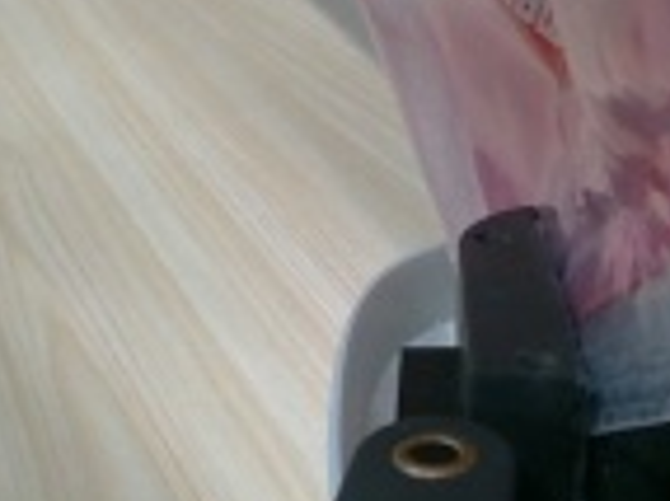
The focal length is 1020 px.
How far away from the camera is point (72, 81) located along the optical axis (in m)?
0.447

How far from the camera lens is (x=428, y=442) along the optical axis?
0.257ft

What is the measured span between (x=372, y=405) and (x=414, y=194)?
189mm

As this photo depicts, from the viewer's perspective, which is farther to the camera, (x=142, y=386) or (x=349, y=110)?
(x=349, y=110)

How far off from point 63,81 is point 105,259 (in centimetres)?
12.8

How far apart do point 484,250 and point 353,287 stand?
20.6 centimetres

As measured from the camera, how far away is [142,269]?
34.4 centimetres

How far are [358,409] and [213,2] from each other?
35.1 cm

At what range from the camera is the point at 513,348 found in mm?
86

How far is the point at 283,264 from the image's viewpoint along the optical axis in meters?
0.331

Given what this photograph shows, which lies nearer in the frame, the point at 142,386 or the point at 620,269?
the point at 620,269

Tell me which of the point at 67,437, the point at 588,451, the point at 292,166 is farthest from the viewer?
the point at 292,166

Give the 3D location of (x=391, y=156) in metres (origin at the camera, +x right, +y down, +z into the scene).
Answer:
(0.021, -0.033, 0.364)

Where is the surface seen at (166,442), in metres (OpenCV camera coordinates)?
(-0.045, 0.052, 0.286)

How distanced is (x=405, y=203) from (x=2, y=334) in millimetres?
134

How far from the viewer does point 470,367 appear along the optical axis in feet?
0.279

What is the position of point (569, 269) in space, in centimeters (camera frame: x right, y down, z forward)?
(2.5, 0.2, 10.6)

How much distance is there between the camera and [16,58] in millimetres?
470

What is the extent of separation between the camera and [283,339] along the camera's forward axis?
1.005 ft

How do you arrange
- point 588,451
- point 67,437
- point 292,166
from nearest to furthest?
point 588,451 < point 67,437 < point 292,166

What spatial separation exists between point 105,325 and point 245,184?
74 mm

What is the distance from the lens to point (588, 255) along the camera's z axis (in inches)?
4.09
